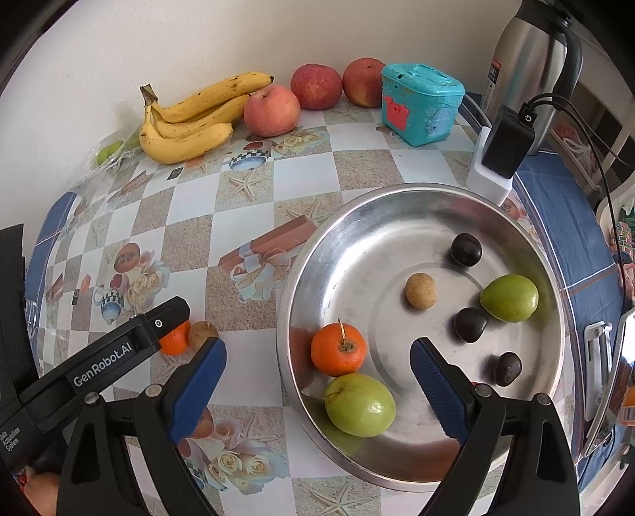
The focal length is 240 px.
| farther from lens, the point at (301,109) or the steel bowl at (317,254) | point at (301,109) |
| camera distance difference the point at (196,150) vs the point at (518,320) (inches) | 4.9 |
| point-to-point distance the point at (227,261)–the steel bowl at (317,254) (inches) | 3.6 |
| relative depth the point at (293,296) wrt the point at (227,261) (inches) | -2.1 |
